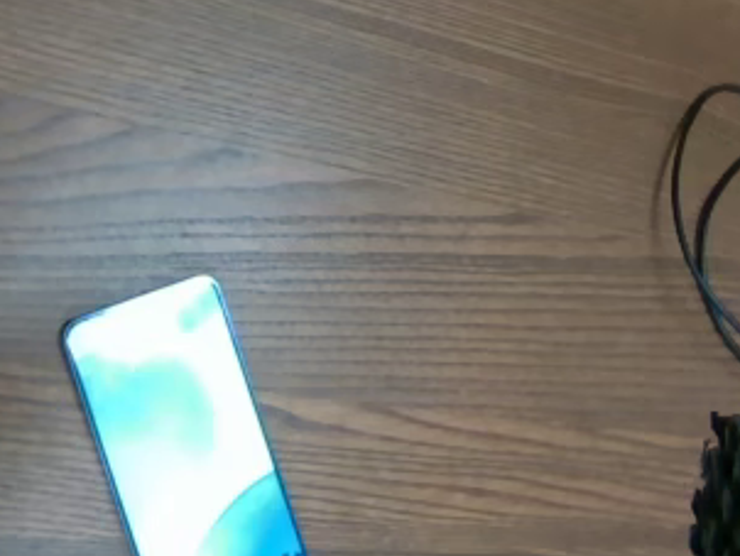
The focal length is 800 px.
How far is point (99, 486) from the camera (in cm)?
36.3
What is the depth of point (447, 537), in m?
0.429
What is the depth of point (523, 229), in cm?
47.5
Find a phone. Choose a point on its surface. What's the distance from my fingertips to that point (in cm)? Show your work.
Where the fingertips would meet: at (325, 469), depth ≈ 9.5 cm
Phone: at (153, 353), depth ≈ 37.1 cm
Ahead = object depth - fingertip depth = 37.1 - 9.5 = 27.6 cm
Right of the fingertips ≈ -8.3 cm
Down from the fingertips ≈ 4.4 cm
Straight-line distance = √(ahead² + right² + down²) = √(27.6² + (-8.3)² + 4.4²) = 29.2 cm
